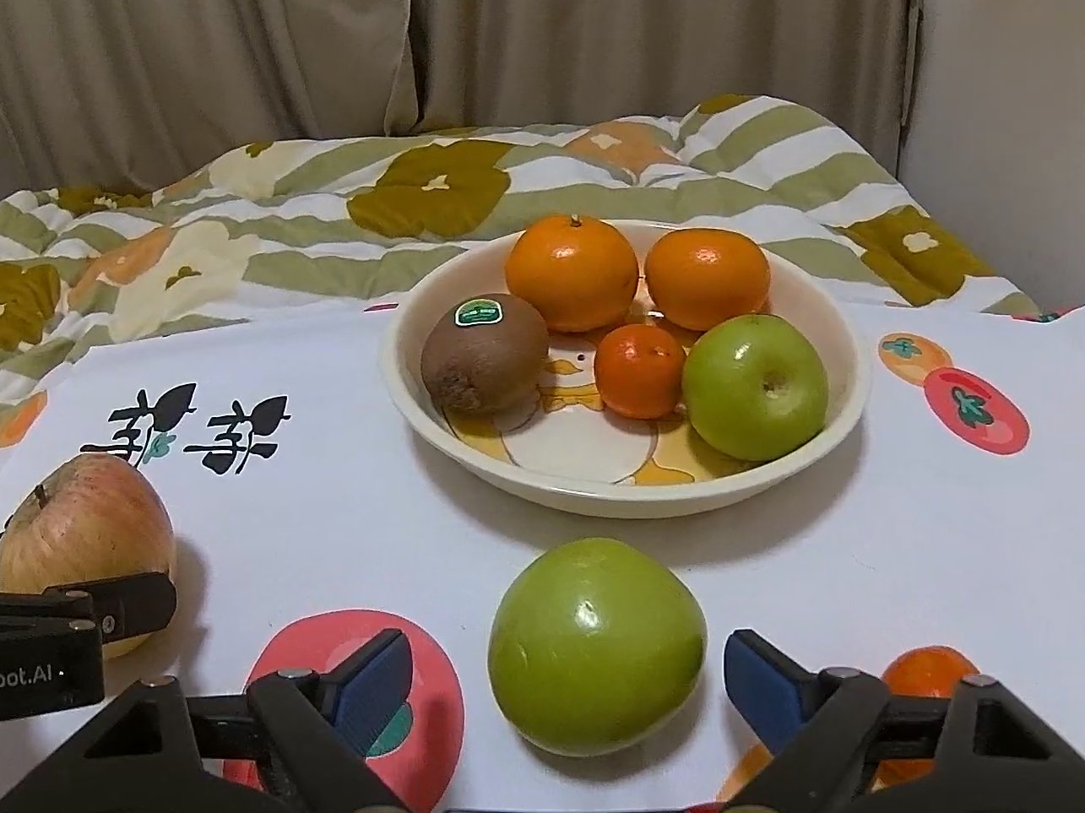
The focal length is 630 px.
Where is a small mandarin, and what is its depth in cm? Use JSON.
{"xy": [641, 371], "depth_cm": 22.7}
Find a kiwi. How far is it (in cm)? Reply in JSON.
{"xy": [485, 365], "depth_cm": 22.5}
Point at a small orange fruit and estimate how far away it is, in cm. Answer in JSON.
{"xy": [930, 673], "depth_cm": 14.1}
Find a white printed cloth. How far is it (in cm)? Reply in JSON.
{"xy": [977, 529], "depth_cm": 20.9}
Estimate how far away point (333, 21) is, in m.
0.85
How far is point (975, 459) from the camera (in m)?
0.23
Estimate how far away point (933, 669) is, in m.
0.14
